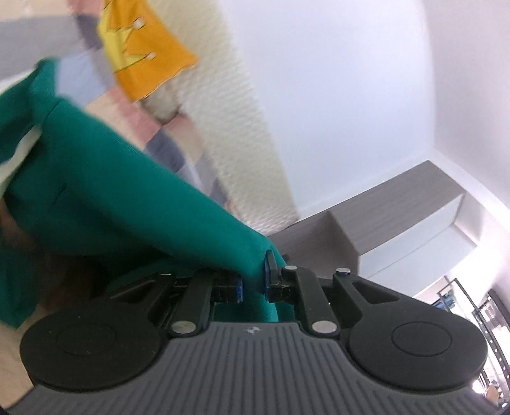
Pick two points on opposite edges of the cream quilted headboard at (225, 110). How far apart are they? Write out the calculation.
Real size ≈ 34.9 cm
Opposite edges: (193, 123), (256, 98)
Size in the image = √((256 − 193)² + (123 − 98)²) = 68 px
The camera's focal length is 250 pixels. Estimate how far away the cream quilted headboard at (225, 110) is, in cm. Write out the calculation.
Distance = focal length × real size / size in the image = 250 × 34.9 / 68 = 128.3 cm
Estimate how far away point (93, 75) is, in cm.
57.8
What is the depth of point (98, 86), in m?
0.601
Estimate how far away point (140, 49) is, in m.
0.770
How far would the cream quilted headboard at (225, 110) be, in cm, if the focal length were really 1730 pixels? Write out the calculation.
Distance = focal length × real size / size in the image = 1730 × 34.9 / 68 = 887.9 cm
